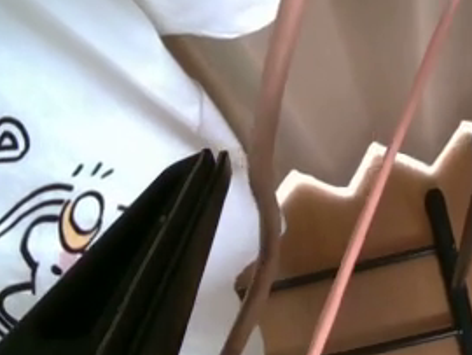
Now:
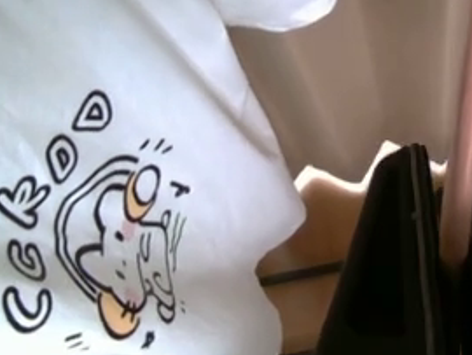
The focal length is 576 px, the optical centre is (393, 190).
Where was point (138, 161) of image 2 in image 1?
[73, 189]
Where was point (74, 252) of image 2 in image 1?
out of view
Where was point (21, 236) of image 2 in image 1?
out of view
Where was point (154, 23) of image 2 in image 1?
[77, 39]
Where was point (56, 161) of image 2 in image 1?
out of view
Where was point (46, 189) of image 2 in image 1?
out of view
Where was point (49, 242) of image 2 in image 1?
out of view
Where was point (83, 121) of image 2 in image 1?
out of view
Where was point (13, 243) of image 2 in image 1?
out of view
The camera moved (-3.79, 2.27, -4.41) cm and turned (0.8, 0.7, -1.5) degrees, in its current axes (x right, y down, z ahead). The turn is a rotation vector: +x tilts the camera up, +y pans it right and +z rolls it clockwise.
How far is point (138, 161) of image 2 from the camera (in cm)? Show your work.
Match in image 1: (73, 189)
Lens distortion: small
Without the rotation = (73, 189) rotated by (-0.8, -0.7, 1.5) degrees = (64, 189)
Shift in x = 64 − 138 = -74 px
Pixels from centre = 64 − 393 = -329 px
Depth = (focal length × move right − pixels from centre × move ahead) / shift = (576 × (-3.79) − (-329) × (-4.41)) / (-74) = (-2183.04 − 1450.89) / (-74) = -3633.93 / (-74) = 49.1 cm
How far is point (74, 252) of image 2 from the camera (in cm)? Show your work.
Match in image 1: out of view, so can't triangulate
Depth by eye ≈ 41.8 cm
